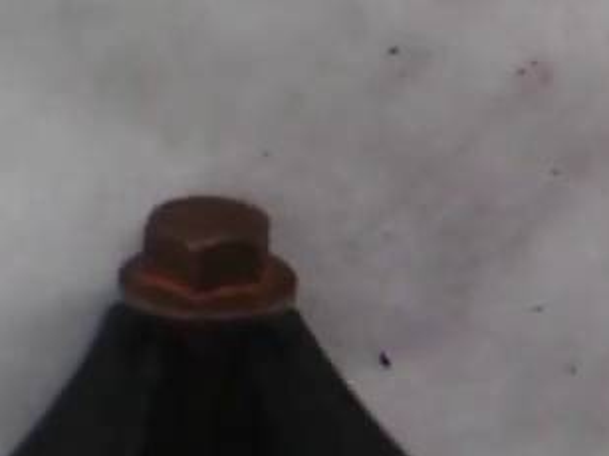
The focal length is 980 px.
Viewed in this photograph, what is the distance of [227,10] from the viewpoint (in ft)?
0.357

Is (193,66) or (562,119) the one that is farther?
(562,119)

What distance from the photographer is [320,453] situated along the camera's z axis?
0.086 meters

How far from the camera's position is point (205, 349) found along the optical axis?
109 mm

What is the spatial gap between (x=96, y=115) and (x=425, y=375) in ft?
0.191

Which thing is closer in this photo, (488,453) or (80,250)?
(80,250)

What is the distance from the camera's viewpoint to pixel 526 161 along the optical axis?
0.433 ft

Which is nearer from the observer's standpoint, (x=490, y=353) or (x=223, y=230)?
(x=223, y=230)

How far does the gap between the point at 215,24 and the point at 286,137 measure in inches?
0.65

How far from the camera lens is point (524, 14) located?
125 mm

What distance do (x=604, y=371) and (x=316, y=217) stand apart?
0.173 ft

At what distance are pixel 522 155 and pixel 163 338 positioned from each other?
5.4 cm

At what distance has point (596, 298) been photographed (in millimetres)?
144

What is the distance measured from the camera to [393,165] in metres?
0.124

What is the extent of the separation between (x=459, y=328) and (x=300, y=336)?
0.034 meters

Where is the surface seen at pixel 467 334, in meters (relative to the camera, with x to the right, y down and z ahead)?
(0.021, 0.014, 0.137)

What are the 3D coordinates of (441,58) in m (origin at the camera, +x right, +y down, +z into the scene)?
(0.017, -0.021, 0.122)

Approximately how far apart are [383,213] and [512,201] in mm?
19

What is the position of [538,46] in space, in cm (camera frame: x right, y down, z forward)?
(3.0, -2.3, 12.7)

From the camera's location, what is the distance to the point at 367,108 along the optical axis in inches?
4.72

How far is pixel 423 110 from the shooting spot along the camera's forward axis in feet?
0.404
